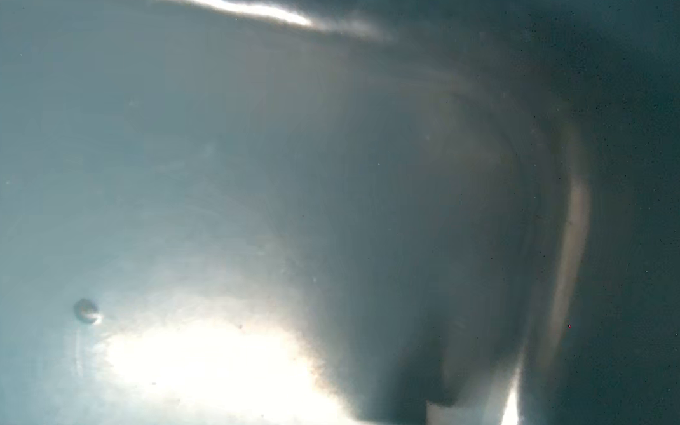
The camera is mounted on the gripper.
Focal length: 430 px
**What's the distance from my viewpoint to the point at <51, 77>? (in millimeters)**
97

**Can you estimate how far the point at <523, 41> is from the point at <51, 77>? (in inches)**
3.6

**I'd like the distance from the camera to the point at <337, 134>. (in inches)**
3.7

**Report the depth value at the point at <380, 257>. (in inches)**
3.8

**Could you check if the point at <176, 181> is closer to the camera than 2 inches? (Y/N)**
N

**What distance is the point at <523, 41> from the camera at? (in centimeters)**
8.2

